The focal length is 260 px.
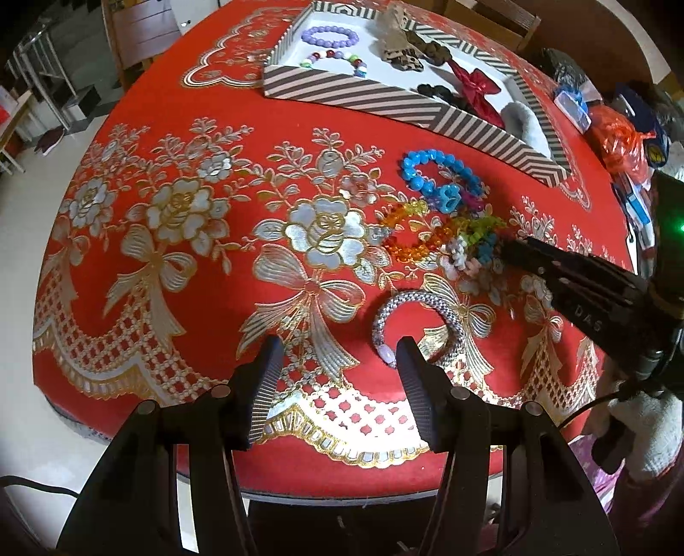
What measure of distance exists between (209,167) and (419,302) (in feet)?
0.564

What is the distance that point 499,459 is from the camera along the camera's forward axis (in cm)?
14.5

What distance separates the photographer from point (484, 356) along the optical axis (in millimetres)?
162

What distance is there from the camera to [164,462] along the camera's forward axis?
50mm

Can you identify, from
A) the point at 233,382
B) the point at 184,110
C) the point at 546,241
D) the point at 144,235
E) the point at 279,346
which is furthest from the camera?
the point at 546,241

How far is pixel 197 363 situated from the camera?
0.431 feet

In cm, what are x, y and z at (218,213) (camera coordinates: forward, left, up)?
(15.3, 7.7, 4.2)

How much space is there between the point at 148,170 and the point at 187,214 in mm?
62

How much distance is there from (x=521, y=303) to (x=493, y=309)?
3.6 centimetres

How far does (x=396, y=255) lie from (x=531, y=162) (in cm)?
19.5

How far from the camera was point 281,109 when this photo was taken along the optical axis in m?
0.182

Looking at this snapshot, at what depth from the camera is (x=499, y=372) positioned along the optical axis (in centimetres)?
16.1

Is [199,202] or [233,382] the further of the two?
[199,202]

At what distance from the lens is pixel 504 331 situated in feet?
0.556

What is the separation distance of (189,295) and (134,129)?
6.97 inches

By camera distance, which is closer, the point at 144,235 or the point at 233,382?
the point at 233,382

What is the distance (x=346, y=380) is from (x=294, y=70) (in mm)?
221

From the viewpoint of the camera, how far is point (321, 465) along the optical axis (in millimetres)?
129

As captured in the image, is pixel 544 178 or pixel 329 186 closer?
pixel 329 186

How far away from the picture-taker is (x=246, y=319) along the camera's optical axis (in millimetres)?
142

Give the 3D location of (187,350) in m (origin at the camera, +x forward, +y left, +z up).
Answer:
(0.132, 0.088, -0.041)

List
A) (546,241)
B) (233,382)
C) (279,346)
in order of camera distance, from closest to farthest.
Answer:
(233,382)
(279,346)
(546,241)

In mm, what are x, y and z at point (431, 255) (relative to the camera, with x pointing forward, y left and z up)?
(172, -63, 17)
